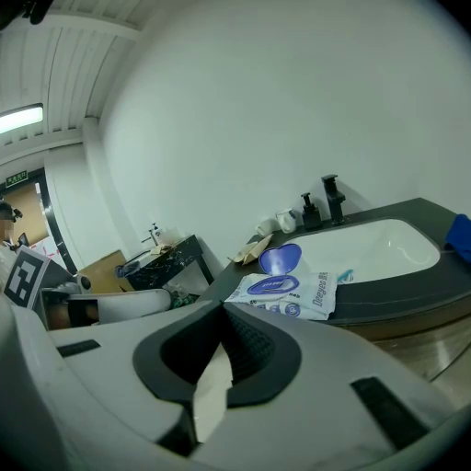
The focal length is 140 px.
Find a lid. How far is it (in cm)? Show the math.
Pixel: (281, 258)
Edge pixels: (260, 267), (301, 254)
Span in the image = √((301 − 260)² + (267 − 254)²) = 43 px
Physical span ≈ 10.5 cm
Depth = focal length × physical span / span in the image = 140 × 10.5 / 43 = 34.2 cm
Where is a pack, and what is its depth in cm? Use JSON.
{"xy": [288, 293], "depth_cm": 21.2}
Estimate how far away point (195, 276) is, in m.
1.071
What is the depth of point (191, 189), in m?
0.795
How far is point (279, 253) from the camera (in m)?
0.334
